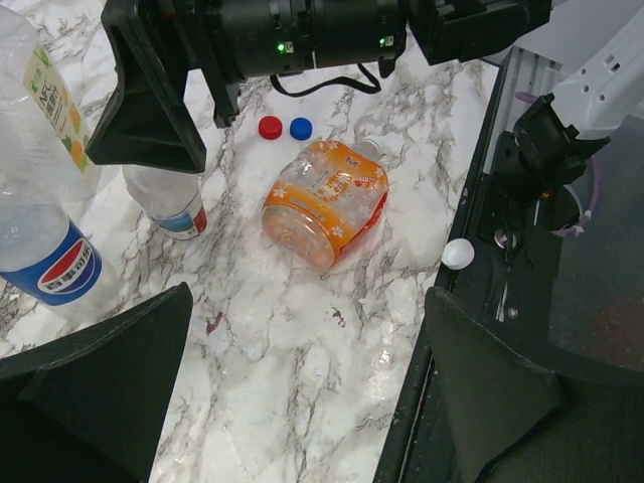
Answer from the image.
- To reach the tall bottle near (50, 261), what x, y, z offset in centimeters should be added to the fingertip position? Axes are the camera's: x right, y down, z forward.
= (-19.1, -0.8, 13.3)
